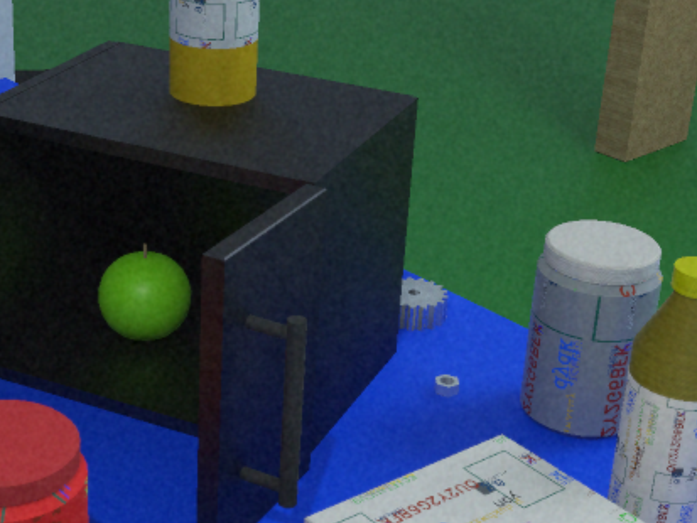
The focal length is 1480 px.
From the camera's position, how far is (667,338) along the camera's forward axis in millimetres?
868

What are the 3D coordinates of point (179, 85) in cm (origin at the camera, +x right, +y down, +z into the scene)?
(-11.4, -11.9, 99.7)

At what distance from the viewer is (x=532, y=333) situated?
1020 millimetres

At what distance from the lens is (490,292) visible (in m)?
2.636

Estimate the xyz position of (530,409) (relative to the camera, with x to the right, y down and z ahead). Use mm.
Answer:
(125, 102, 1034)

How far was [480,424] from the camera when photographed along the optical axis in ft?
3.389

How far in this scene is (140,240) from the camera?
3.841ft

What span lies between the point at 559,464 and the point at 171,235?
0.357 meters

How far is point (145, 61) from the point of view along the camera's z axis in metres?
1.073

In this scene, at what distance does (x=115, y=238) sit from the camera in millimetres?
1170

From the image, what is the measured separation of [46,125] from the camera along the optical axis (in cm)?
94.4
